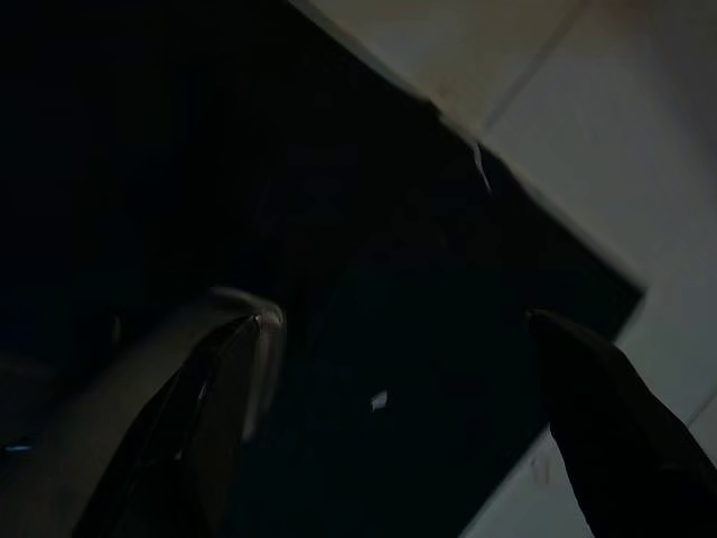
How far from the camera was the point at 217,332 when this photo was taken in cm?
9.9

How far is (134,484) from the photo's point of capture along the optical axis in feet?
0.21

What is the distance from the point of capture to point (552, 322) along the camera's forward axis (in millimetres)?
103

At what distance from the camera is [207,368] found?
0.270ft

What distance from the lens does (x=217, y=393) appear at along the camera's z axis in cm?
8.1

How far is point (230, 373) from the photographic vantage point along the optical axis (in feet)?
0.29

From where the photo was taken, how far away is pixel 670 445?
6.6cm
